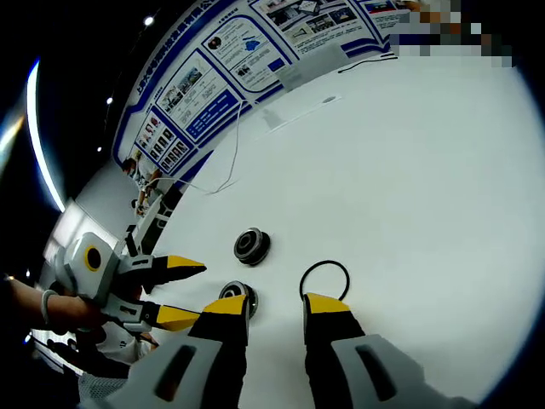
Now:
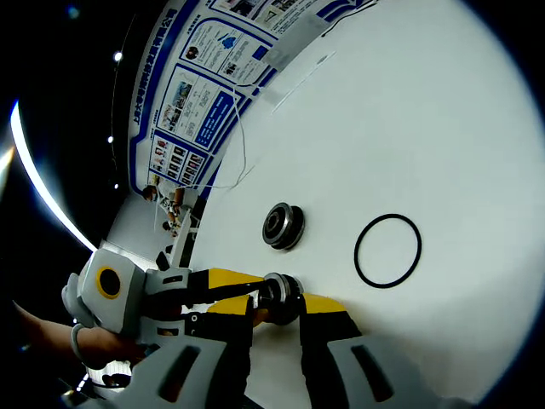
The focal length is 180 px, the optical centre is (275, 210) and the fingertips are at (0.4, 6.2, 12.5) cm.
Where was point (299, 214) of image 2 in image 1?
[266, 240]
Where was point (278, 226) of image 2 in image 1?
[248, 246]
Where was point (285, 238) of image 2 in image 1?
[252, 257]
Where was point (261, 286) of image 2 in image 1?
[227, 290]
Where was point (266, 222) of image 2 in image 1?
[239, 240]
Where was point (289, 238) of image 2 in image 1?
[255, 257]
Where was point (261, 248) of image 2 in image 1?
[229, 259]
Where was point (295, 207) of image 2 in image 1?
[264, 234]
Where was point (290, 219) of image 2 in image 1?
[259, 243]
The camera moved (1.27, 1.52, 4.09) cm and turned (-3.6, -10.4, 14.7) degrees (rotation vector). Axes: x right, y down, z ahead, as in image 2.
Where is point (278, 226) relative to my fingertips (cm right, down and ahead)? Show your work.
Same point in image 1: (248, 246)
Lens distortion: small
With the camera's turn undone = (248, 246) rotated by (3.6, 10.4, -14.7) degrees = (289, 236)
Shift in x = 289 - 278 = 11 px
Pixels from centre = 289 - 275 = 14 px
Depth = (focal length · move right - pixels from centre · move ahead) / shift = (180 · 1.27 - 14 · 4.09) / 11 = (228.6 - 57.26) / 11 = 171.34 / 11 = 15.6 cm
Right of the camera = (x - centre x) · depth / focal length = (278 - 275) · 15.6 / 180 = 0.3 cm
Down from the camera = (y - centre y) · depth / focal length = (226 - 210) · 15.6 / 180 = 1.4 cm
From the fingertips = (right, down, depth) - fingertips = (0.3, 1.4, 15.6) - (0.4, 6.2, 12.5) = (-0.1, -4.8, 3.1) cm
If I closed now, would that point be between the fingertips? no
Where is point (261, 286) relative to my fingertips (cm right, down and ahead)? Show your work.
Same point in image 1: (227, 290)
Lens distortion: too large to triangulate
Depth ≈ 13.3 cm
Right of the camera ≈ -1.1 cm
Down from the camera ≈ 6.0 cm
From the fingertips = (right, down, depth) - fingertips = (-1.1, 6.0, 13.3) - (0.4, 6.2, 12.5) = (-1.5, -0.2, 0.8) cm
If I closed now, would that point be between the fingertips? maybe
